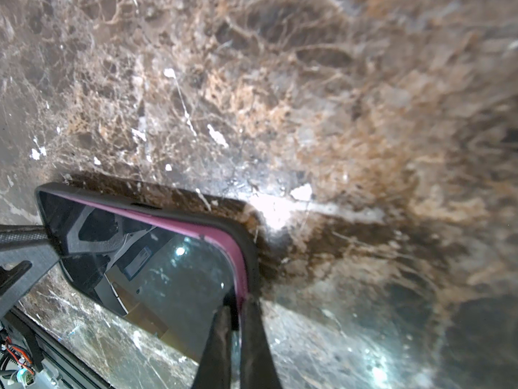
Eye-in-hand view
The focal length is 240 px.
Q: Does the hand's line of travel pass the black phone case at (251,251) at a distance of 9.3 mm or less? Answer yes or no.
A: No.
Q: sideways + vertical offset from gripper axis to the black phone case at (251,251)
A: 7 mm right and 22 mm up.
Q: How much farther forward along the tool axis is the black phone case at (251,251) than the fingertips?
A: Roughly 9 mm.
